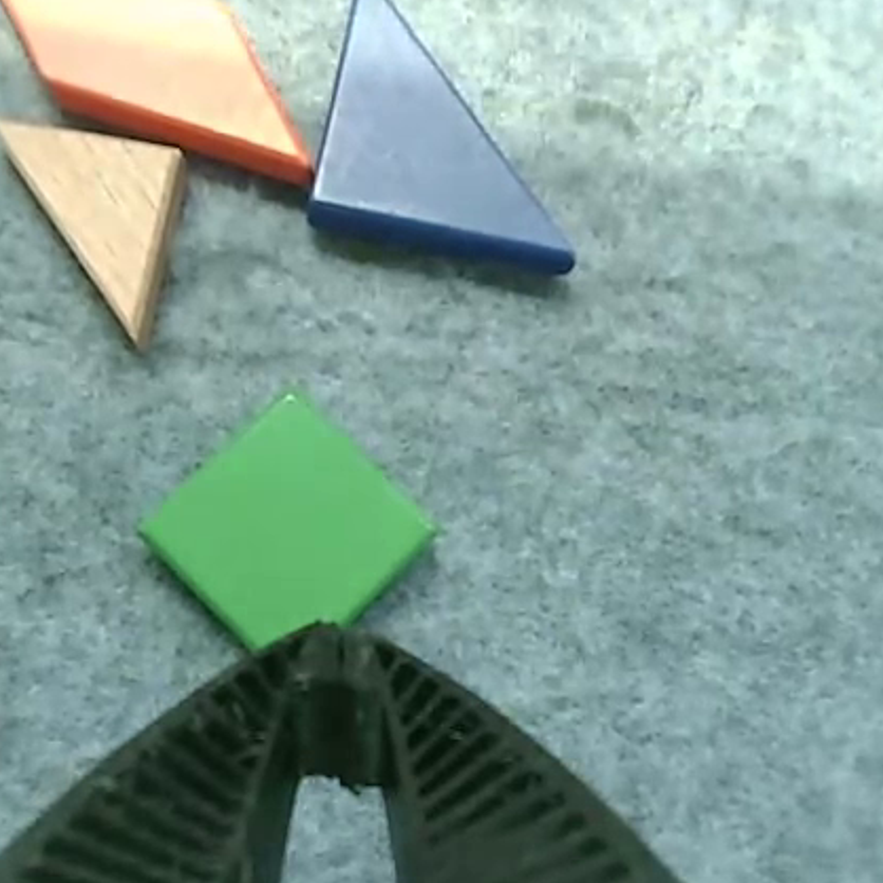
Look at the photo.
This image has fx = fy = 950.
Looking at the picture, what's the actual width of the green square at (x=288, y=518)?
1.4in
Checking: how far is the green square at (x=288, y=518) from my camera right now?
6.2in
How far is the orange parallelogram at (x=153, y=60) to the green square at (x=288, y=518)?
3.4in
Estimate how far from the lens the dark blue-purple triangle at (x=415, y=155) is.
6.6in
